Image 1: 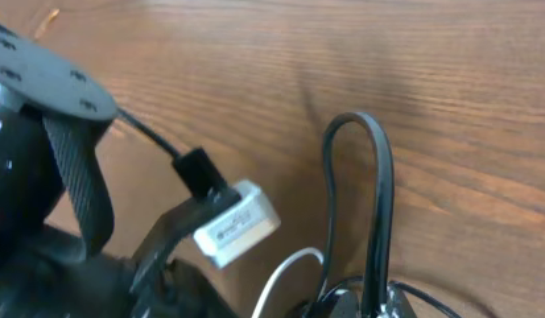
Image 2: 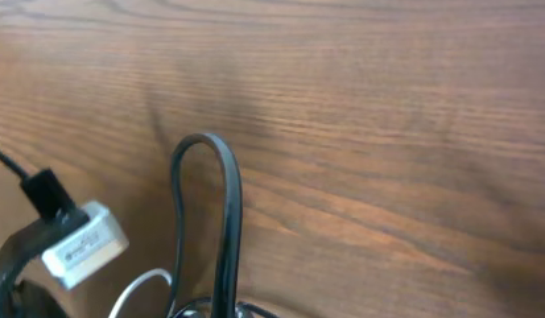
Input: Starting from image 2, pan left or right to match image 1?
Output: left
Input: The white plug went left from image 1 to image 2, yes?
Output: yes
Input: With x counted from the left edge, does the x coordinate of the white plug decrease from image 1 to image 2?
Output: yes
